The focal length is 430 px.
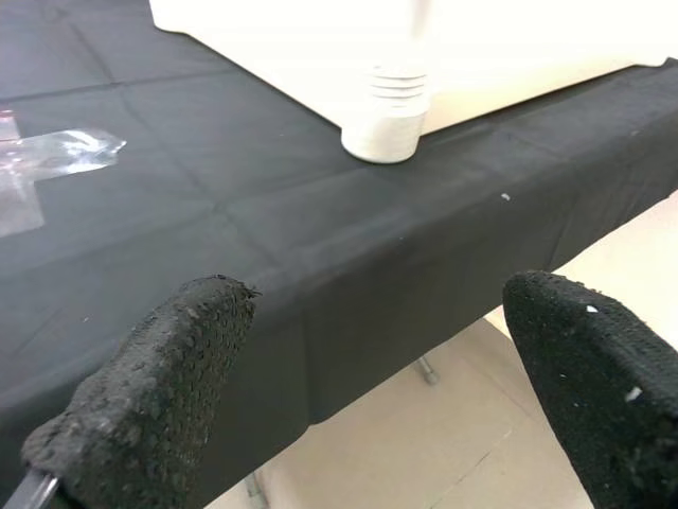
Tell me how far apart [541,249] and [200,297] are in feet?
0.94

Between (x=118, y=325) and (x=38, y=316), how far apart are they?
3.1 centimetres

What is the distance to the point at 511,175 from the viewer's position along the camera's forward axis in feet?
0.90

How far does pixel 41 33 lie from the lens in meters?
0.41

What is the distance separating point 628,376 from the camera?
0.06m

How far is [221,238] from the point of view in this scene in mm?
206

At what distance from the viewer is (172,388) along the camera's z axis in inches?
2.49

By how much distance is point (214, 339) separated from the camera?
79 millimetres

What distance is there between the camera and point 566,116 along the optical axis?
1.186 ft

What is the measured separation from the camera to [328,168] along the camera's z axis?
263 mm

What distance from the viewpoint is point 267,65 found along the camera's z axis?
34.5 cm

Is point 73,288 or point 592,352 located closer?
point 592,352

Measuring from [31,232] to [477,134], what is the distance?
281 mm

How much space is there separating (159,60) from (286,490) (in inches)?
26.86

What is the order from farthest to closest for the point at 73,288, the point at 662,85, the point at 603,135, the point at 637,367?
the point at 662,85
the point at 603,135
the point at 73,288
the point at 637,367

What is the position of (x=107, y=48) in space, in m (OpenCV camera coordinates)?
(-0.213, -0.189, 0.393)

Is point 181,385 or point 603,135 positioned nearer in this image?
point 181,385

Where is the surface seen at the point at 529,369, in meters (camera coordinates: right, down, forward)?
(0.040, 0.024, 0.092)

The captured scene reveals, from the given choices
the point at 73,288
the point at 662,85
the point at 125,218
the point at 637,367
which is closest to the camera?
the point at 637,367

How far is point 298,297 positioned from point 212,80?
0.816 feet

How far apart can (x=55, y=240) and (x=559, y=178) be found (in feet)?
0.97

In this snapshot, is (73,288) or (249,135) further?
(249,135)

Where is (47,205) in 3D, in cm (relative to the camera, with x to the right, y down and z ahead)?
(-14.5, -2.5, 21.3)
